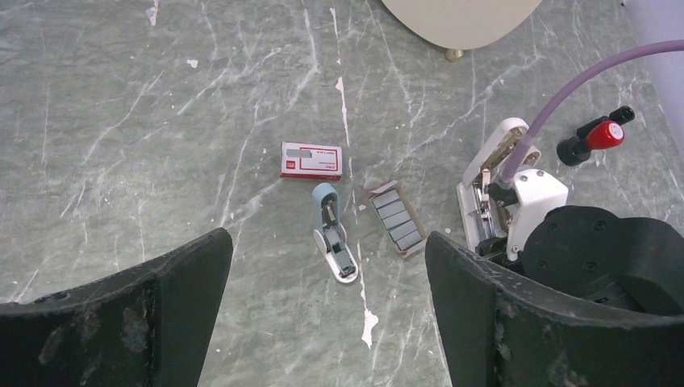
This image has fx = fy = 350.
Please tell me the depth of the small blue stapler seen at (335, 241) as seen from the camera. 36.8 centimeters.
How far away does the red-and-white staple box seen at (311, 160) sit from the point where this was shot? 39.1 centimeters.
Depth-wise, the spot at (122, 189) or the spot at (374, 146): which comes first? The spot at (122, 189).
Is it the spot at (72, 270) or the spot at (213, 130) that's farther from the camera? The spot at (213, 130).
Depth estimate for the spot at (265, 276), please. 35.6 centimeters.
depth from camera for the spot at (291, 314) 35.1 centimeters.
how far between the red-and-white staple box seen at (311, 160) and the small blue stapler seen at (335, 241) 9.5 centimeters.
